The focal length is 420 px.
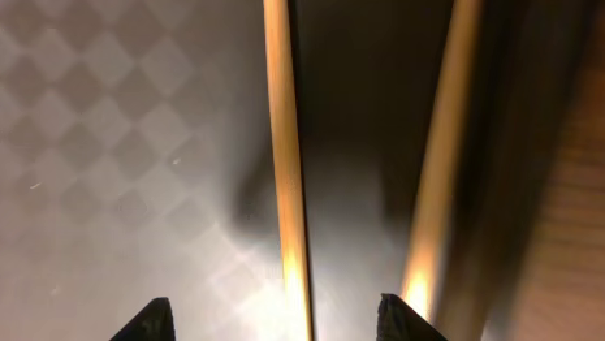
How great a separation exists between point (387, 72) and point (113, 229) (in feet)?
0.294

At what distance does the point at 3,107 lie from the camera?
11.8 cm

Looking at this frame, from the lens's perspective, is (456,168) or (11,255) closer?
(456,168)

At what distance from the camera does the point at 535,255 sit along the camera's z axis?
0.112 m

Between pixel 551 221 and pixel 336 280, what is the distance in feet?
0.188

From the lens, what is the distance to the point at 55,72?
114 mm

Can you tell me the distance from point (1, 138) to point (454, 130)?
12.7 centimetres

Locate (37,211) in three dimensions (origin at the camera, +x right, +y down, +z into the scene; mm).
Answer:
(-81, 13, 124)

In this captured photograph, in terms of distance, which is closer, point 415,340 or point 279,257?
point 415,340

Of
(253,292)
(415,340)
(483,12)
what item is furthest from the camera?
(253,292)

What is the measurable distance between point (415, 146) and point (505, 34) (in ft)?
0.109

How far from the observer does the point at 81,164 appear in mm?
119

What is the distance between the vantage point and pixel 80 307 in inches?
5.13

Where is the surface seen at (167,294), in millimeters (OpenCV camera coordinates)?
(-41, 38, 126)

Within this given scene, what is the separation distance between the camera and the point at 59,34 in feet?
0.365

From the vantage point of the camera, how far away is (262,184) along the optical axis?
0.376 ft

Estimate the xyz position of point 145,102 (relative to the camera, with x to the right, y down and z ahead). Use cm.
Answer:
(-4.3, -1.9, 11.3)

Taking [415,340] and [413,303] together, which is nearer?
[415,340]

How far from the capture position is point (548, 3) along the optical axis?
101 mm

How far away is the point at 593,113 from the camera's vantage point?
0.104 m

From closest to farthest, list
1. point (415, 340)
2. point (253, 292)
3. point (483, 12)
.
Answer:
point (415, 340), point (483, 12), point (253, 292)

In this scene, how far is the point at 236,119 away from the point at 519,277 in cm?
8.6

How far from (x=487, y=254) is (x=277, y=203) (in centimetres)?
5.7
